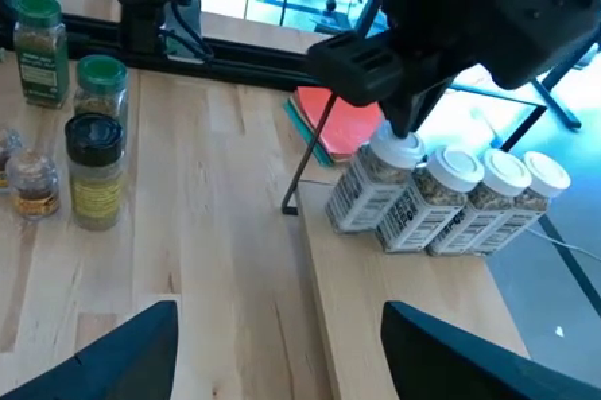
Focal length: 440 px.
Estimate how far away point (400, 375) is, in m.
0.09
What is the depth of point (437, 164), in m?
0.35
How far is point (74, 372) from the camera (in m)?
0.07
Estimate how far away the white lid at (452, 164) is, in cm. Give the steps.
Real span ≈ 4.1 cm
Endpoints: (437, 150), (474, 186)
Apparent span = √((474 − 437)² + (186 − 150)²) = 52 px
Distance from the camera = focal length × real span / apparent span = 440 × 4.1 / 52 = 34.7 cm
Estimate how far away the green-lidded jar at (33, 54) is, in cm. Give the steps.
Real span ≈ 4.9 cm
Endpoints: (16, 56), (66, 52)
Apparent span = √((66 − 16)² + (56 − 52)²) = 50 px
Distance from the camera = focal length × real span / apparent span = 440 × 4.9 / 50 = 43.1 cm
